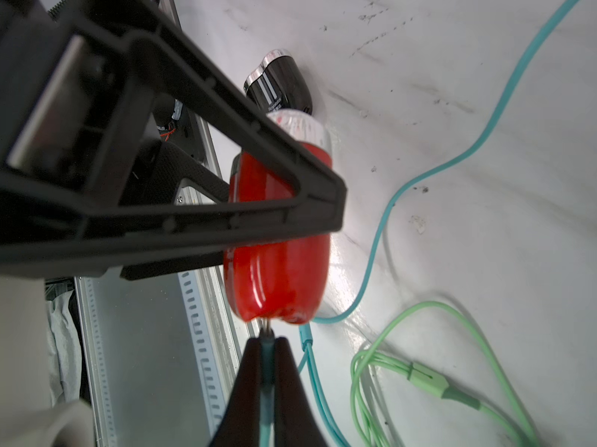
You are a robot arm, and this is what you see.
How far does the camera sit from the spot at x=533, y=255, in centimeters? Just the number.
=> 17.4
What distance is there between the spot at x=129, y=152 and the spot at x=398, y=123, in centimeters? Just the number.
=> 20.0
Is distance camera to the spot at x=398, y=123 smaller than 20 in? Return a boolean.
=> True
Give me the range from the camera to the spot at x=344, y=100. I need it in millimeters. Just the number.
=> 223
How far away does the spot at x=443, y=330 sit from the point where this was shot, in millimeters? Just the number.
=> 199
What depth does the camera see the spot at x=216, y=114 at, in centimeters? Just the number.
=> 6.0
